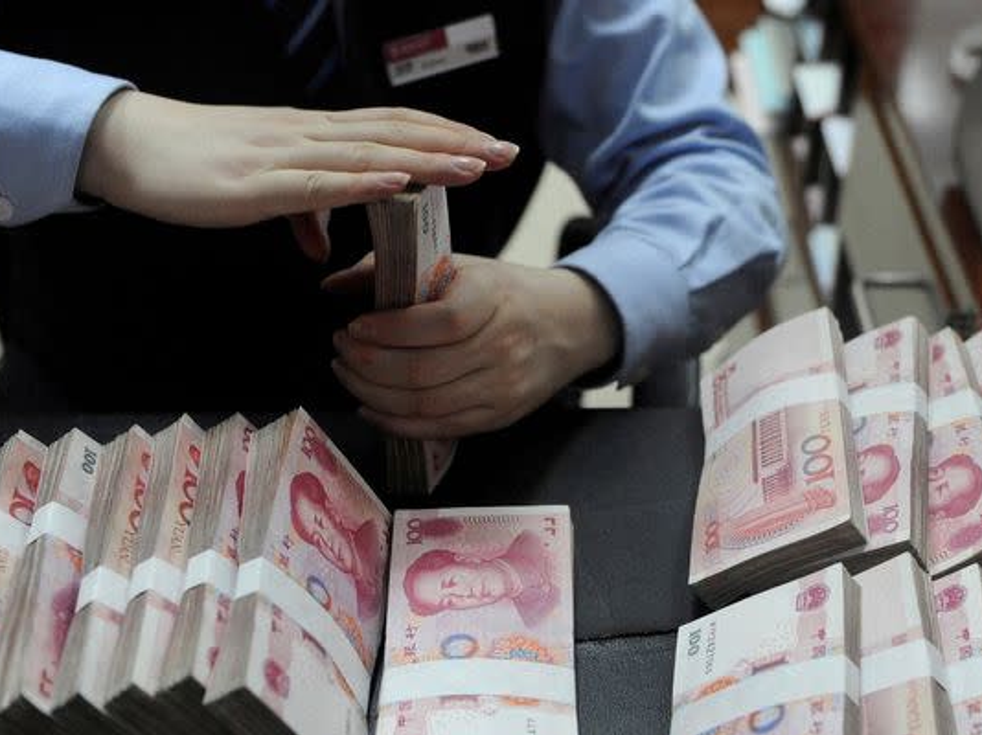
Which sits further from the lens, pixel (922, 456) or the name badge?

name badge

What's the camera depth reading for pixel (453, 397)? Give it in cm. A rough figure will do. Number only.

103

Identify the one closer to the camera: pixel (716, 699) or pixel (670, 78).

pixel (716, 699)

